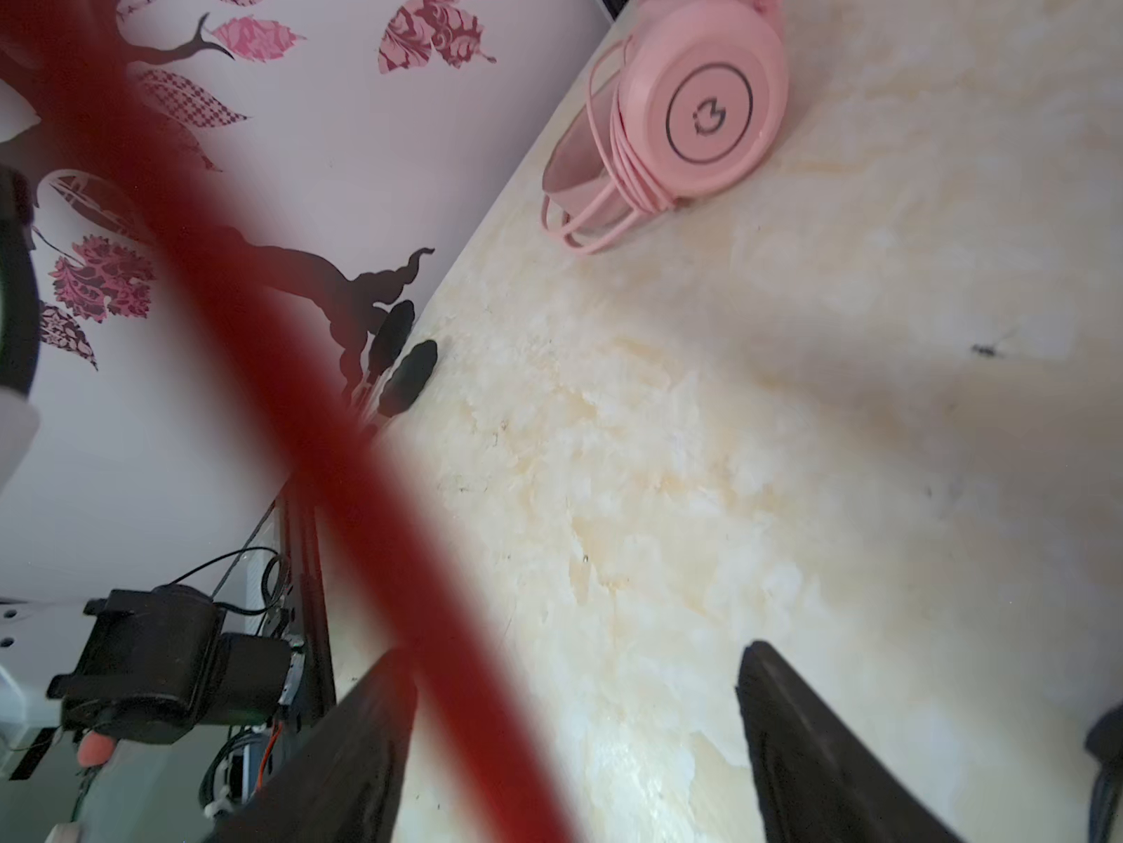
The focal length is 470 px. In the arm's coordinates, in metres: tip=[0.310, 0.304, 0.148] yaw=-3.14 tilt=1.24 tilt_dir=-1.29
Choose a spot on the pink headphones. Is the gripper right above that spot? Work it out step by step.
Pink headphones: at (680, 124)
Going straight down, the gripper lands at: (791, 728)
Offset right in the picture ≈ 0.040 m (measured parallel to the ground, though from here the point appears left of the landing spot)
Offset up in the picture ≈ 0.282 m
Picture right, in the arm's axes = (cos(yaw), sin(yaw)) = (cos(-3.14), sin(-3.14)) = (-1.000, -0.002)
Picture up, in the arm's axes = (-sin(yaw), cos(yaw)) = (0.002, -1.000)
Move = offset right · picture right + offset up · picture up = 0.040 · (-1.000, -0.002) + 0.282 · (0.002, -1.000) = (-0.039, -0.282) m
Goal = tip + move = (0.310, 0.304) + (-0.039, -0.282) = (0.271, 0.022) m
Length of the move = √((-0.039)² + (-0.282)²) = 0.285 m
Lined up (within 0.02 m)? 0.285 ≥ 0.02, so no
